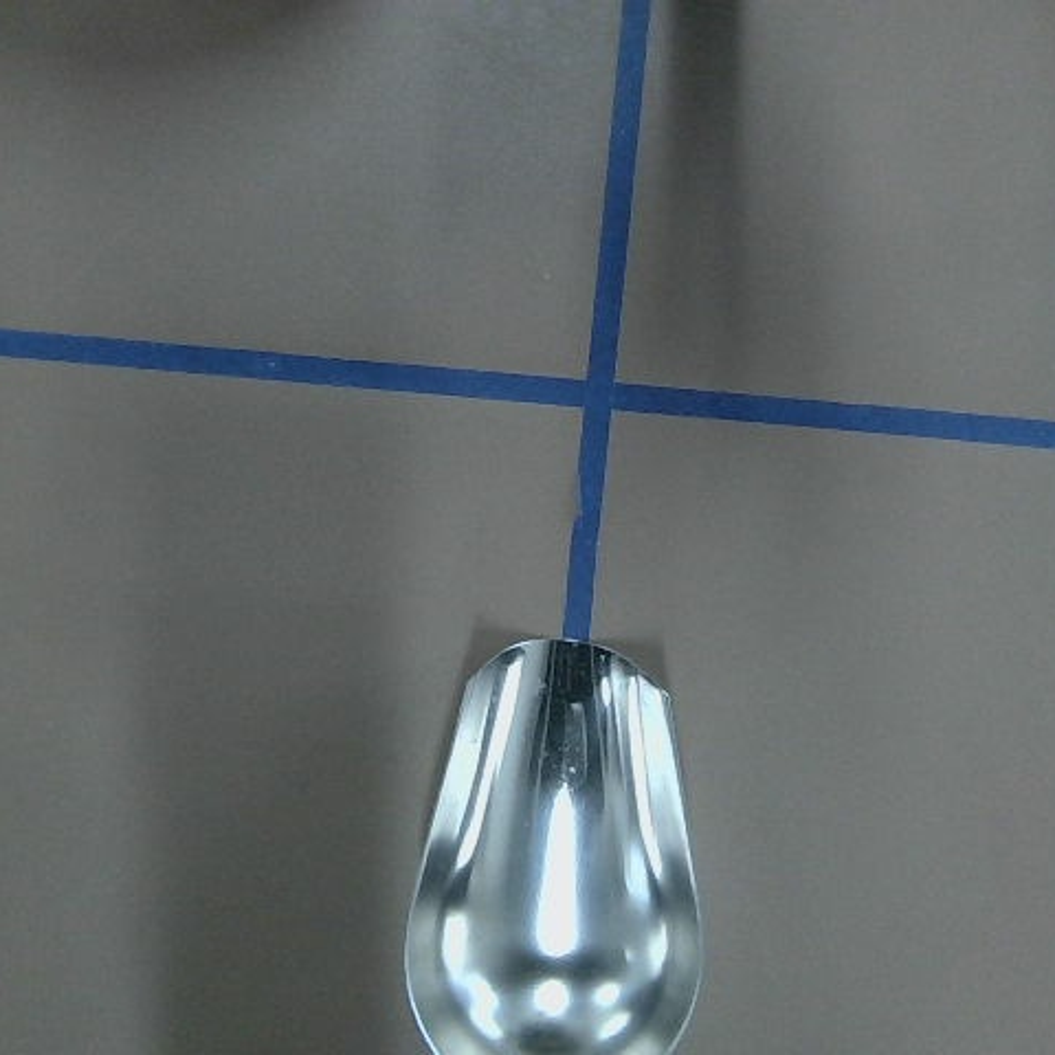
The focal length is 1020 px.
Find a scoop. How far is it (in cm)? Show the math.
Pixel: (552, 944)
Endpoints: (425, 847), (689, 847)
Apparent size = 689 - 425 = 264 px
Real size ≈ 9.1 cm
Depth = focal length * real size / apparent size = 1020 * 9.1 / 264 = 35.2 cm
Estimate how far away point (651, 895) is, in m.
0.34
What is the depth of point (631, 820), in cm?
34.9
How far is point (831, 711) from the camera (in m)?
0.37
